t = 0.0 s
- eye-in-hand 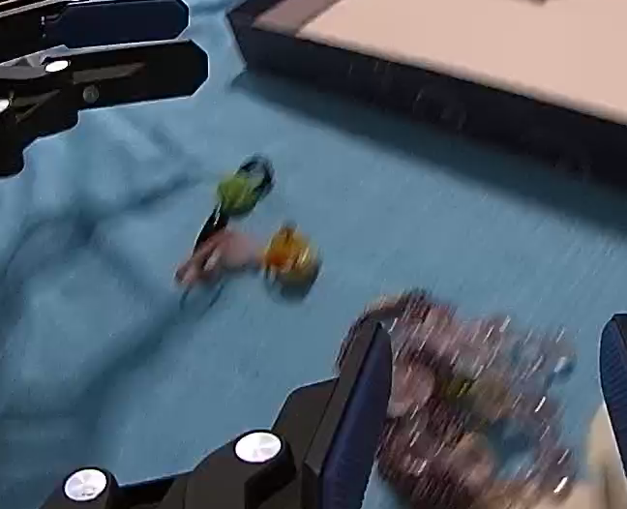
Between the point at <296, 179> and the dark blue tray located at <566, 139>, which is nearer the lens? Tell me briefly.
The dark blue tray located at <566, 139> sits closer.

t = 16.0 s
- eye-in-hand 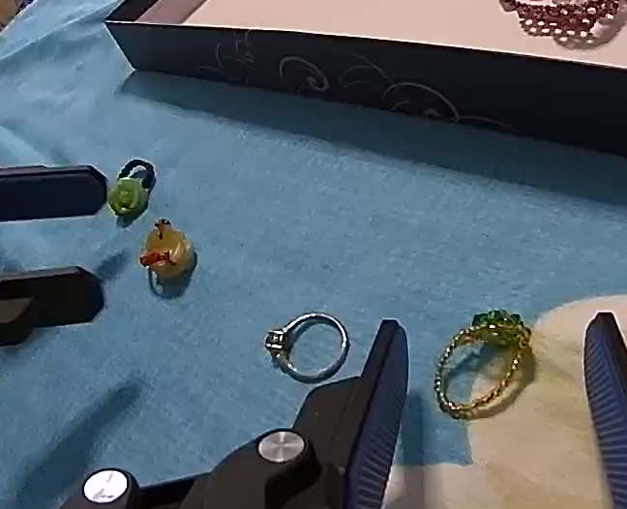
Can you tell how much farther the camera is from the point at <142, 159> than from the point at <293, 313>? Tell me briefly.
Around 7.9 cm deeper.

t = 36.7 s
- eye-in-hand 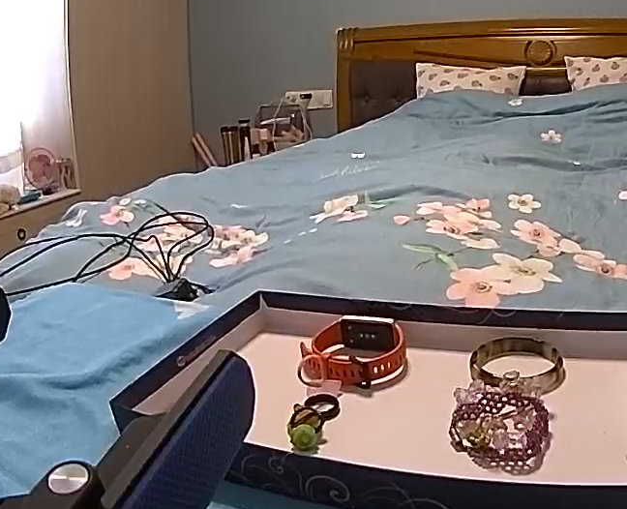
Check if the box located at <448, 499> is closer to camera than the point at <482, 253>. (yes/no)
yes

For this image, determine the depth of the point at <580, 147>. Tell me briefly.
It's roughly 157.3 cm from the lens.

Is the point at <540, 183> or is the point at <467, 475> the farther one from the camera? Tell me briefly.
The point at <540, 183> is the more distant one.

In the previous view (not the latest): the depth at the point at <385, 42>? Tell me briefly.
Close to 16.1 cm.

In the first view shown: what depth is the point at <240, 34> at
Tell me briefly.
Roughly 28.6 cm.

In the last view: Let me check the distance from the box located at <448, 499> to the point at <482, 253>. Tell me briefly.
51.1 cm

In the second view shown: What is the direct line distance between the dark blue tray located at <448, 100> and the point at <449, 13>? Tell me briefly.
Close to 6.4 cm.

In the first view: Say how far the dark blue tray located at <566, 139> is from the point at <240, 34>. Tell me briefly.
They're about 18.0 cm apart.

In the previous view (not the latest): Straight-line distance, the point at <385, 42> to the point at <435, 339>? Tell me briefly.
Approximately 8.4 cm.

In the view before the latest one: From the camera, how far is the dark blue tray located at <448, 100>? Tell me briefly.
Approximately 16.7 cm.

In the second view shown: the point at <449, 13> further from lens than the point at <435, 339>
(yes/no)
yes

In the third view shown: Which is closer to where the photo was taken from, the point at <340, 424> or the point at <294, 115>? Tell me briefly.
Closer: the point at <340, 424>

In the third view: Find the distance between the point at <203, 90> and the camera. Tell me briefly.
307.2 cm from the camera.

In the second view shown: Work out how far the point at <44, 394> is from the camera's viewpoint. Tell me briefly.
Maybe 18.9 cm.

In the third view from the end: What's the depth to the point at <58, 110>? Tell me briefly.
16.0 cm.

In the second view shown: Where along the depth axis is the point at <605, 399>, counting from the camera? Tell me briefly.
9.6 cm.

